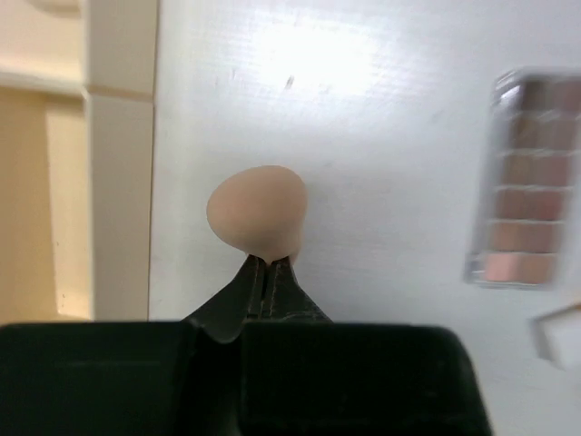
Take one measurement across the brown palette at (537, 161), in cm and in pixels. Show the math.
True size ≈ 12.5 cm
Opposite edges: (512, 284), (555, 78)
Size in pixels = √((555 − 512)² + (284 − 78)²) = 210 px
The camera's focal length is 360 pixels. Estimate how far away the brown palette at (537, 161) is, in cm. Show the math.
Distance from the camera = focal length × true size ÷ size in pixels = 360 × 12.5 ÷ 210 = 21.4 cm
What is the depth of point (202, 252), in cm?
24.2
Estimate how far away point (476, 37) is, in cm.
19.5
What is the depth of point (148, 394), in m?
0.031
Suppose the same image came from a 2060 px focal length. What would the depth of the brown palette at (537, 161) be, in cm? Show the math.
Distance from the camera = focal length × true size ÷ size in pixels = 2060 × 12.5 ÷ 210 = 122.6 cm
